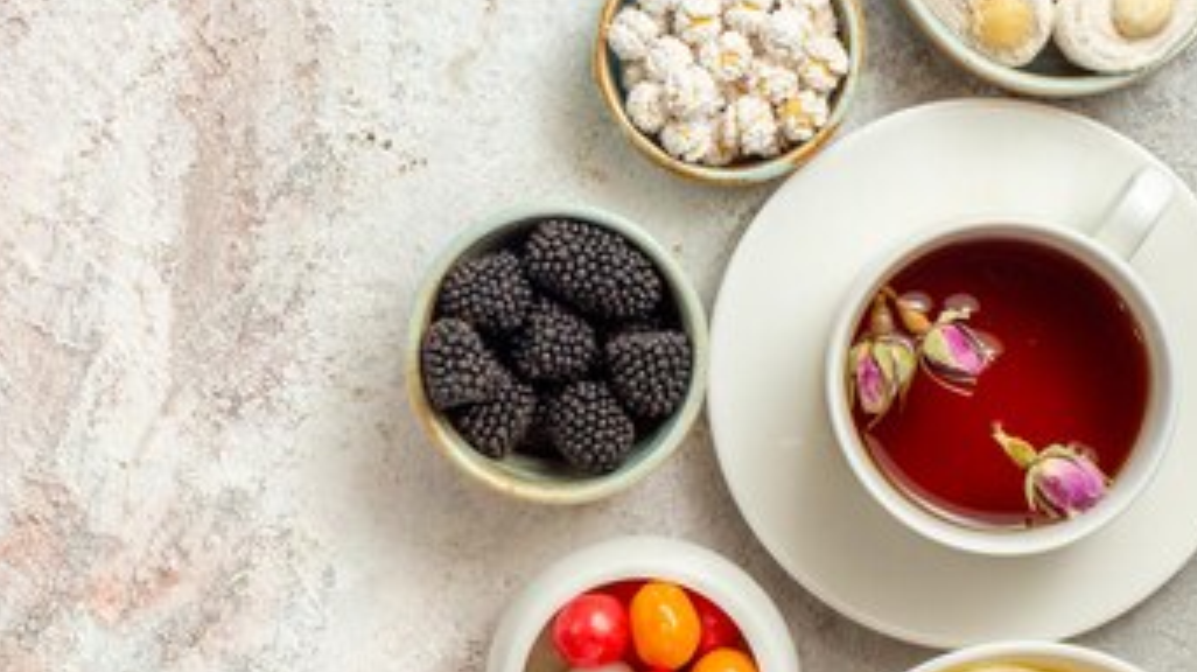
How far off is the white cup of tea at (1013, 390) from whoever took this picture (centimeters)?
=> 89.6cm
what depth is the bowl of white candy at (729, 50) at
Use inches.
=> 35.6in
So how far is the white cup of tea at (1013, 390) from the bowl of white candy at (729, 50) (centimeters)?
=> 12.0cm
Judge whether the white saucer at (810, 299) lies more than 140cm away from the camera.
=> No
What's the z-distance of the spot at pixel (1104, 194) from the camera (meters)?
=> 0.905m
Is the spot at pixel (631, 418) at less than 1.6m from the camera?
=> Yes
